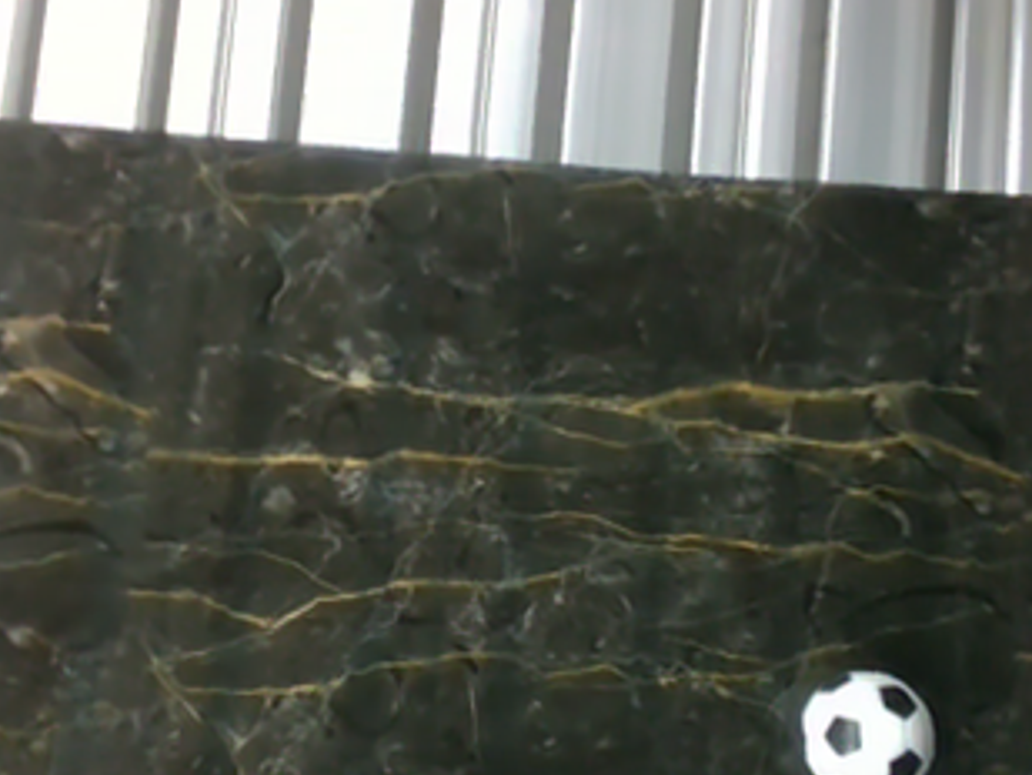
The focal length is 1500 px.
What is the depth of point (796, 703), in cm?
43.5
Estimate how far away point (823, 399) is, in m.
0.45
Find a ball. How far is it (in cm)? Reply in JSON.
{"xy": [863, 713], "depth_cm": 40.3}
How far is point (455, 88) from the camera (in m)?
0.46
